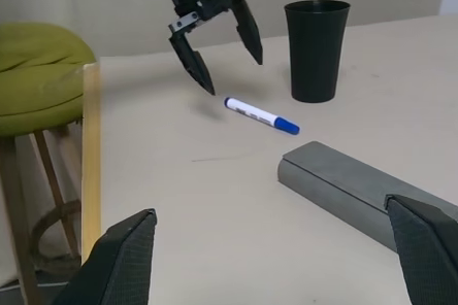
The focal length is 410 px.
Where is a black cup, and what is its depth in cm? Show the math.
Position in the image: (318, 49)
Endpoints: (317, 0), (317, 102)
Apparent size = 102 − 0 = 102 px
Physical size ≈ 13.3 cm
Distance from the camera = focal length × physical size / apparent size = 410 × 13.3 / 102 = 53.5 cm
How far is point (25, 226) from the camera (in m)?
1.098
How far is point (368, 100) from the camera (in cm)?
55.8
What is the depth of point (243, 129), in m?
0.503
